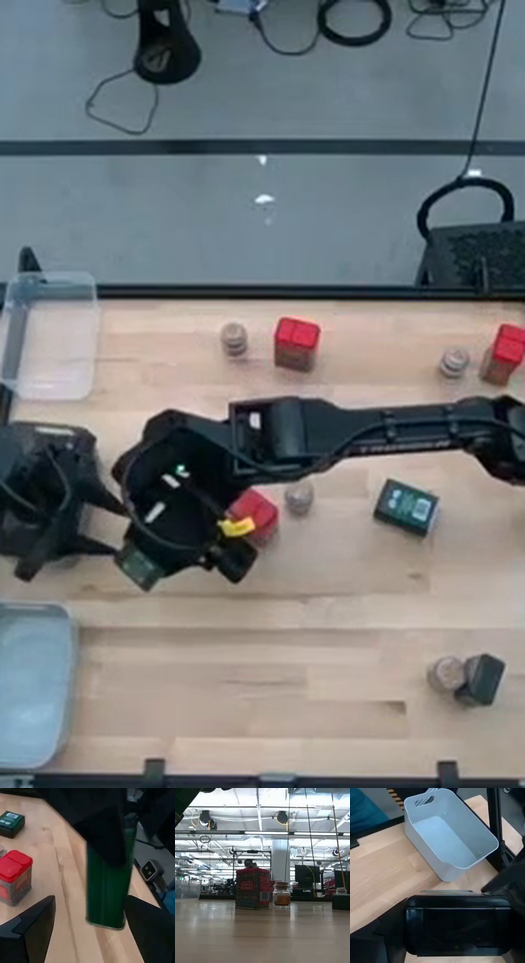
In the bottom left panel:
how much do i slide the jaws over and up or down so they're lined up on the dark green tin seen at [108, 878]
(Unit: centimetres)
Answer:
right 1.3 cm, up 1.8 cm
